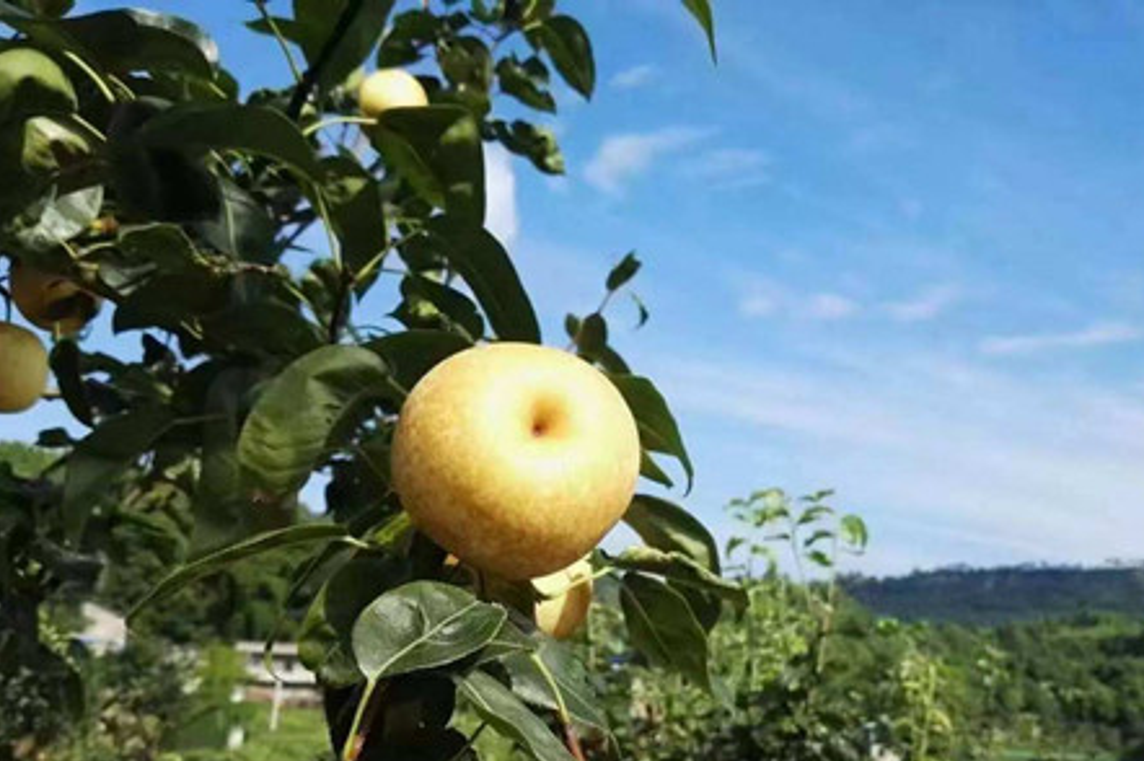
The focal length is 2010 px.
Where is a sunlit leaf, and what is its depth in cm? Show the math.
Pixel: (423, 630)
Endpoints: (355, 643), (506, 612)
Size in pixels = sqrt((506 - 355)**2 + (643 - 612)**2) = 154 px
True size ~ 4.9 cm
Distance from the camera = focal length * true size / size in pixels = 2010 * 4.9 / 154 = 64.0 cm
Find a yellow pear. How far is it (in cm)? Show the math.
Pixel: (516, 459)
Endpoints: (394, 443), (638, 472)
Size in pixels = sqrt((638 - 394)**2 + (472 - 443)**2) = 246 px
True size ~ 8.6 cm
Distance from the camera = focal length * true size / size in pixels = 2010 * 8.6 / 246 = 70.3 cm
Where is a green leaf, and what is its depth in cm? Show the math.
Pixel: (236, 555)
Endpoints: (128, 614), (340, 524)
Size in pixels = sqrt((340 - 128)**2 + (614 - 524)**2) = 230 px
True size ~ 7.7 cm
Distance from the camera = focal length * true size / size in pixels = 2010 * 7.7 / 230 = 67.3 cm
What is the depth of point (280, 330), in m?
0.86
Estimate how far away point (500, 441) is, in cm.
70.0
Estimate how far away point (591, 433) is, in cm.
71.3
